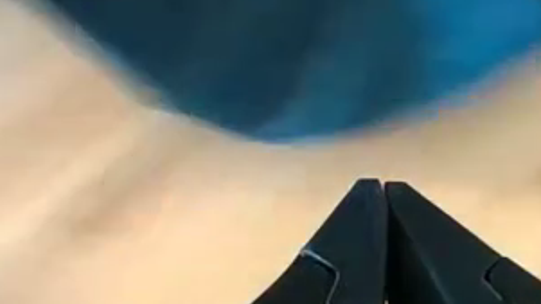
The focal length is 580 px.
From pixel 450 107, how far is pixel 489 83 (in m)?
0.020

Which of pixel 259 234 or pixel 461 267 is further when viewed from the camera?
pixel 259 234

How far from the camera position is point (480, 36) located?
241mm

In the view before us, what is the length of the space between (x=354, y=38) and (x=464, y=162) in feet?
0.243

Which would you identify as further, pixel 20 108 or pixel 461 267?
pixel 20 108

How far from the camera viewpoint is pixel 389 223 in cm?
8.7

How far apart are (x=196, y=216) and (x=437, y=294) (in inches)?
7.65

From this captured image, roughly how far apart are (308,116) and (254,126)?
0.023 metres

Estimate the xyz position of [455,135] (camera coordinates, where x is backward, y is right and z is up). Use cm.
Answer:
(-25.0, 8.2, 0.7)

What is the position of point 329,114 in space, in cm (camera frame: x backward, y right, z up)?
(-24.8, 2.6, 1.6)

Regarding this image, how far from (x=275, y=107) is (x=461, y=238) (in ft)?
0.564

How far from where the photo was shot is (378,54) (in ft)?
0.795

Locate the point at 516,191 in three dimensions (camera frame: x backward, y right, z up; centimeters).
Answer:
(-25.6, 11.2, -1.8)

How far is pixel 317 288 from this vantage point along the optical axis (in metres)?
0.067

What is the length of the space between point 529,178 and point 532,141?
0.018 m

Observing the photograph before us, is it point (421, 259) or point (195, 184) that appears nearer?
point (421, 259)

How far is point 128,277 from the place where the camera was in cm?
26.2

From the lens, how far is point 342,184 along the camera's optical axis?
0.254 meters

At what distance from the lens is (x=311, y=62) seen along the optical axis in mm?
243

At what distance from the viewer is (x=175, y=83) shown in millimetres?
244

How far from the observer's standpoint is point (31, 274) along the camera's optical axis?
26.1cm
